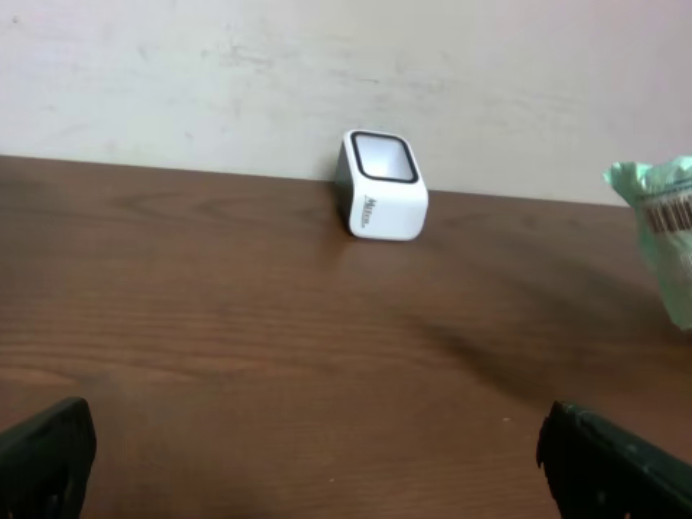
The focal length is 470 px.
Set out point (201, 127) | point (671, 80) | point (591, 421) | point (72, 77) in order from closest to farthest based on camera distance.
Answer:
point (591, 421) < point (72, 77) < point (201, 127) < point (671, 80)

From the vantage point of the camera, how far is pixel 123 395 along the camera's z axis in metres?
0.284

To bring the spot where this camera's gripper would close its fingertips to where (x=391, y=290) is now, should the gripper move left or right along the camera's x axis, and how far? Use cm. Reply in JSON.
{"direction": "right", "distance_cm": 5.0}

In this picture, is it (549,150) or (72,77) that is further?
(549,150)

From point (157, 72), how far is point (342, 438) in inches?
17.23

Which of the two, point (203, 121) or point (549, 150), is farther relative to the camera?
point (549, 150)

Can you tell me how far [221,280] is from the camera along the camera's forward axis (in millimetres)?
407

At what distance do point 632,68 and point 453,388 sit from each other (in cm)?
58.1

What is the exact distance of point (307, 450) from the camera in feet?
0.934

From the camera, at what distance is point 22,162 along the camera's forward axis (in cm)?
50.4

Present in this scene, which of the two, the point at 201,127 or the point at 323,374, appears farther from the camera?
the point at 201,127

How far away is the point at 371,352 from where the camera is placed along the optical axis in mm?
374

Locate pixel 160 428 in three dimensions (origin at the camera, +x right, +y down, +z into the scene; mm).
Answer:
(-111, 101, 271)

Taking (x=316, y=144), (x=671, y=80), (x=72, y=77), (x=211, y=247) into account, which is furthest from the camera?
(x=671, y=80)

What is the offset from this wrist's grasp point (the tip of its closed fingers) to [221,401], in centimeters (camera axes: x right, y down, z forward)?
(-7.4, 5.8, 20.4)

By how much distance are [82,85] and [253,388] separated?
40.0 cm

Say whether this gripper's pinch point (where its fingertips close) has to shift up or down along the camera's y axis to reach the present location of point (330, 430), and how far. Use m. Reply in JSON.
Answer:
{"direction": "down", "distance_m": 0.076}

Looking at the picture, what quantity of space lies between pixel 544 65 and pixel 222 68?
0.422m

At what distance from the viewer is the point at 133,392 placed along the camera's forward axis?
28.8 centimetres

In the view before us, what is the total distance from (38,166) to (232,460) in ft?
1.406

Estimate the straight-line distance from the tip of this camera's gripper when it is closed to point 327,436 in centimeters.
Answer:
21.6

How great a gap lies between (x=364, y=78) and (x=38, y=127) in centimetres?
38.4

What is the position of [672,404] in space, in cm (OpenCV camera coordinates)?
(27.2, 12.2, 40.7)

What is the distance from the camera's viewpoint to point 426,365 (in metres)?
0.376

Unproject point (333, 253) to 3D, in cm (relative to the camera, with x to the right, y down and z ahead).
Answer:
(-1.4, -0.7, 48.9)

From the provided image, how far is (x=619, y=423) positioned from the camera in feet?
1.216

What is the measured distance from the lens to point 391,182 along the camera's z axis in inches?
20.03
